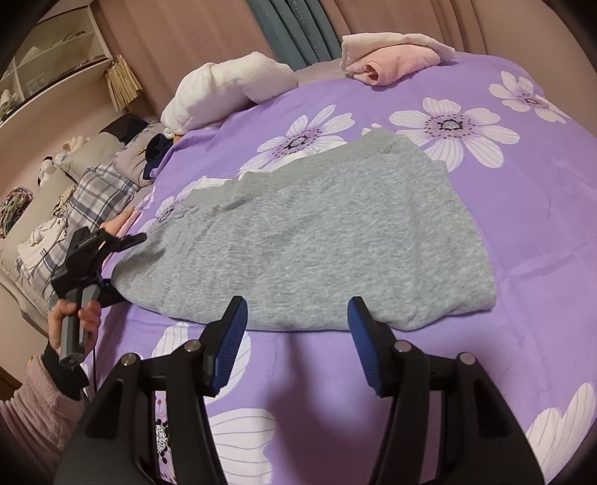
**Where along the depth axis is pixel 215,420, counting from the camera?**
About 12.6 centimetres.

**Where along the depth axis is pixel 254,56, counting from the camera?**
About 44.5 centimetres.

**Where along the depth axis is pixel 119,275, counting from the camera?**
About 26.7 centimetres.

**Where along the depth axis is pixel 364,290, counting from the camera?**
About 14.8 centimetres.

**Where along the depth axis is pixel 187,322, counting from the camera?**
About 20.5 centimetres.

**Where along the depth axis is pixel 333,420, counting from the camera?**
About 10.6 centimetres.

